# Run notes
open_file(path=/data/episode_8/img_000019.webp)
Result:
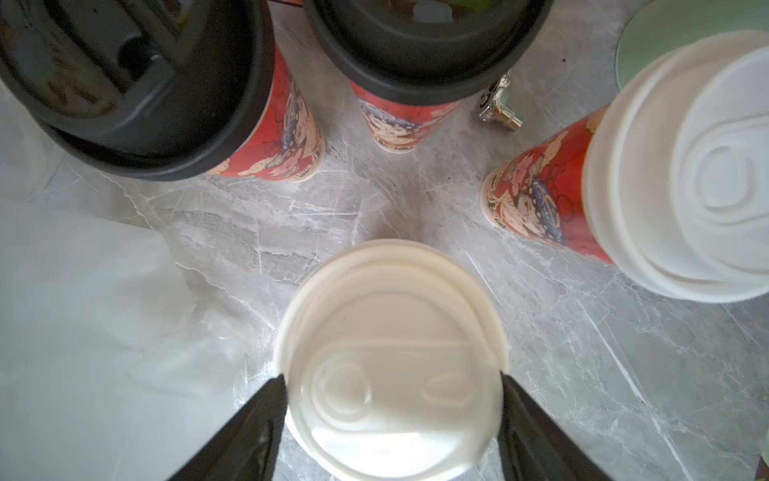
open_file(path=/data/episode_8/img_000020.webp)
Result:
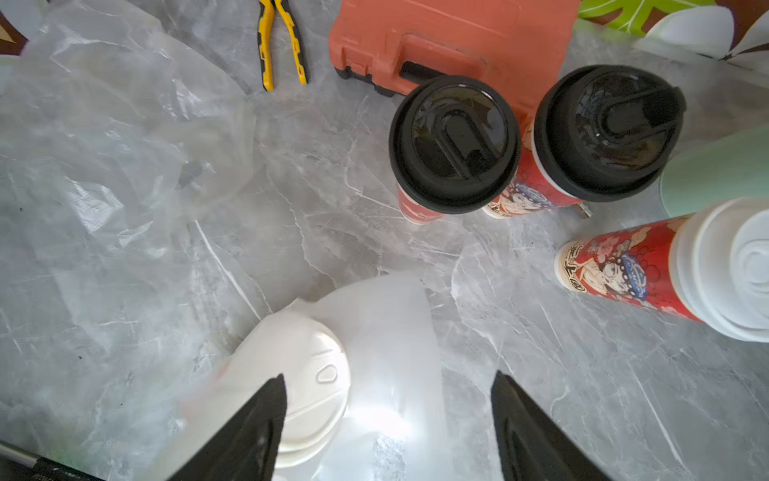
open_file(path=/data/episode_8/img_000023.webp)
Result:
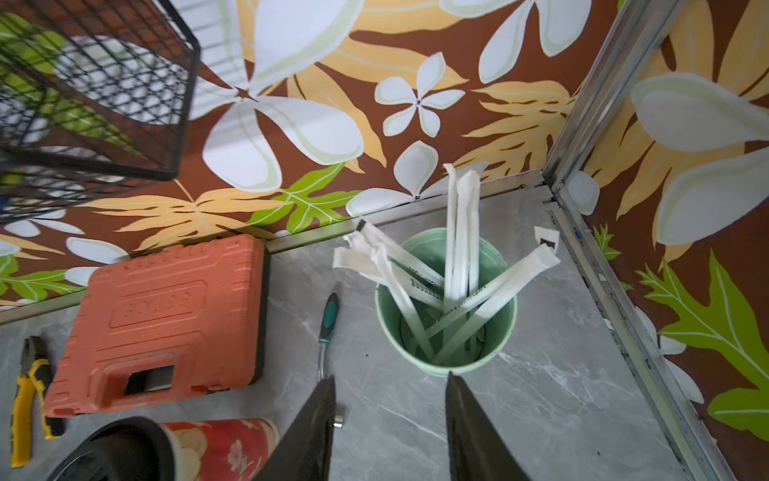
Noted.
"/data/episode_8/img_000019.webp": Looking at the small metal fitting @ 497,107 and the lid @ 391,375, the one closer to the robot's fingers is the lid.
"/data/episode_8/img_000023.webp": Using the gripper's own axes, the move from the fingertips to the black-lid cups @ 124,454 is 16.4 cm to the left, 10.1 cm down and 3.2 cm forward.
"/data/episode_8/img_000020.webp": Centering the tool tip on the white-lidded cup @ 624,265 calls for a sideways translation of 20.8 cm to the right.
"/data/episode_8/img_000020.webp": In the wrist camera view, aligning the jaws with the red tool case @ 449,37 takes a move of 7.3 cm to the right and 14.4 cm up.
